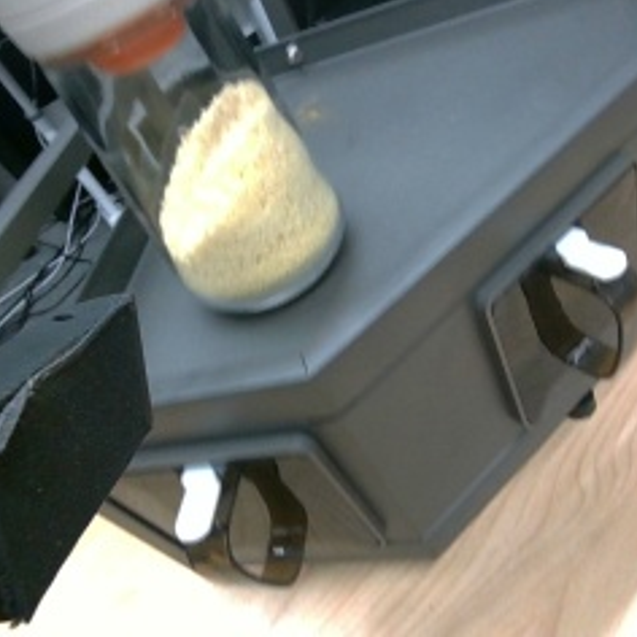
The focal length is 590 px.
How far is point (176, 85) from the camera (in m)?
0.19
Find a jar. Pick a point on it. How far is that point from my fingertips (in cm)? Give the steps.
Where the fingertips would meet: pixel (427, 324), depth ≈ 11.2 cm
Jar: pixel (141, 52), depth ≈ 17.8 cm
Ahead = object depth − fingertip depth = 17.8 − 11.2 = 6.6 cm
Right of the fingertips ≈ -8.1 cm
Down from the fingertips ≈ -8.2 cm
Straight-line distance = √(ahead² + right² + down²) = √(6.6² + (-8.1)² + (-8.2)²) = 13.3 cm
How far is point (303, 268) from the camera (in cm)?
21.8
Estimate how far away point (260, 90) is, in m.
0.20
